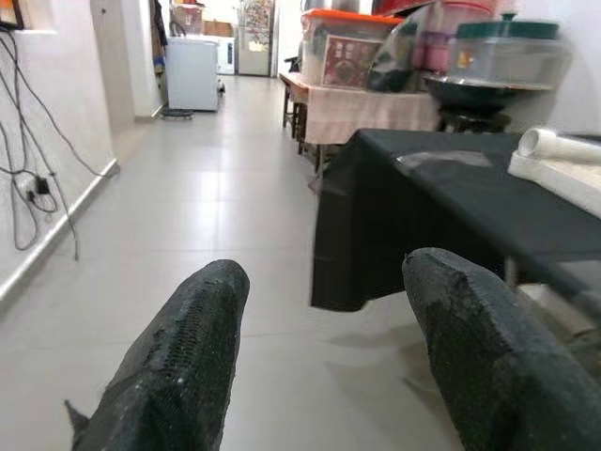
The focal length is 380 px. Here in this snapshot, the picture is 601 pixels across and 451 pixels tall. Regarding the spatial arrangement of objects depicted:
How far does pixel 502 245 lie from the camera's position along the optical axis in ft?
1.45

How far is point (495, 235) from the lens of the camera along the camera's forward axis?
45.9 centimetres

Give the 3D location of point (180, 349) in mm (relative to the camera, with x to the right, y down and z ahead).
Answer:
(-21, 22, 65)

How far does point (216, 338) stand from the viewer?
7.3 centimetres

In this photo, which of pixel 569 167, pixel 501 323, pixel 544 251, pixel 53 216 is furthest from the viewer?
pixel 53 216

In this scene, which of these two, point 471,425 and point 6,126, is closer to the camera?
point 471,425

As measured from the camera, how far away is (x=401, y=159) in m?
0.69

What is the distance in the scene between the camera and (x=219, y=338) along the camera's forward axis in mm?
74

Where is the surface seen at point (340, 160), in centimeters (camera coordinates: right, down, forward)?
(8.3, -14.9, 89.1)

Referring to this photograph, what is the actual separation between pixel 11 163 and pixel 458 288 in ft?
5.02

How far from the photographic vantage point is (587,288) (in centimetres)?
36.5

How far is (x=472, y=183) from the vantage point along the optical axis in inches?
23.71

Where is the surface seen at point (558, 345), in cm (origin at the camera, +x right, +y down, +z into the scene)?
(4.0, 1.9, 6.1)

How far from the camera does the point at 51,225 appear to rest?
1.49 metres

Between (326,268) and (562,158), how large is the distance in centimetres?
57.7

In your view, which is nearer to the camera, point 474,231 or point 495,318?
point 495,318

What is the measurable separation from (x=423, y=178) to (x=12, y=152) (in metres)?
1.31

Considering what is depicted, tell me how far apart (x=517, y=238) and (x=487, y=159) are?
0.33 m

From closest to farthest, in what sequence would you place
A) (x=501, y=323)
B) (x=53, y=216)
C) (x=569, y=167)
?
(x=501, y=323) → (x=569, y=167) → (x=53, y=216)

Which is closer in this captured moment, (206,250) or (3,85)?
(3,85)

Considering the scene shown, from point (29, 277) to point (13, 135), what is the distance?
1.587 ft

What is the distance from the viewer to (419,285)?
93 millimetres
